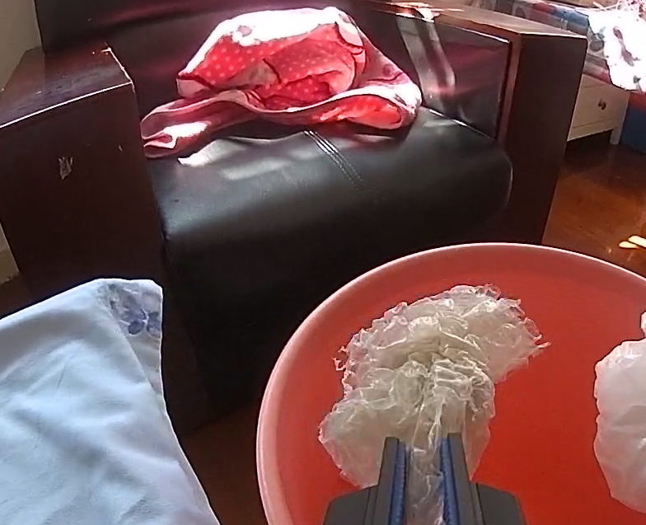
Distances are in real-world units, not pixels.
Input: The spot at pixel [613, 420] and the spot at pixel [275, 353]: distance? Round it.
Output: 24 in
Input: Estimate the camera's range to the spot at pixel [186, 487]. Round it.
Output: 8 in
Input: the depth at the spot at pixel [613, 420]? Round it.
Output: 5 in
